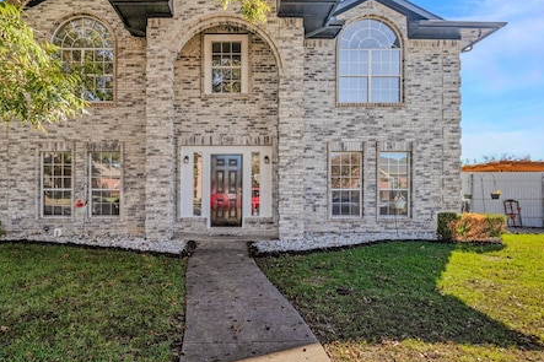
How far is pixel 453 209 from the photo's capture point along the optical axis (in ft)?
40.3

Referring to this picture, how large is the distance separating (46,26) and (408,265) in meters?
11.9

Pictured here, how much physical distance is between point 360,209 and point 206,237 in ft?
16.4

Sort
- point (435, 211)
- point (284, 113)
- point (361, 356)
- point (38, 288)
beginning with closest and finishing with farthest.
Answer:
point (361, 356) < point (38, 288) < point (284, 113) < point (435, 211)

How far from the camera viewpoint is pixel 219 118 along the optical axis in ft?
36.2

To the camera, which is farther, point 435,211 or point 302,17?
point 435,211

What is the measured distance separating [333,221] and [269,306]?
6893 mm

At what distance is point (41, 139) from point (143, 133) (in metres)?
3.13

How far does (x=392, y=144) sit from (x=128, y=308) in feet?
31.7

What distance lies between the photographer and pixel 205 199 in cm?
1104

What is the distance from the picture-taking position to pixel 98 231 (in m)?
10.4

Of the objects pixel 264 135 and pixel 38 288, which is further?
pixel 264 135

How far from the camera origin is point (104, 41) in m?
10.5

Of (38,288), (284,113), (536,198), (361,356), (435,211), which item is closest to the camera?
(361,356)

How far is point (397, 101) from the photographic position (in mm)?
12143

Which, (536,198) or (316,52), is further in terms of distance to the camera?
(536,198)

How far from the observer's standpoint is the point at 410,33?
1209cm

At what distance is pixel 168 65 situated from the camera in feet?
32.0

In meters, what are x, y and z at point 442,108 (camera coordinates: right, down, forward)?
(5.36, -2.33, 12.21)

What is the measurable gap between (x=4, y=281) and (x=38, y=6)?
886 cm

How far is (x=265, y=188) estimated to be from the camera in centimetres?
1122

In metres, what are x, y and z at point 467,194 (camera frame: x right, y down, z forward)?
(8.09, 0.54, 16.31)

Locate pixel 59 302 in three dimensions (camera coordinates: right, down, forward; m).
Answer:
(-3.07, 1.75, 4.86)
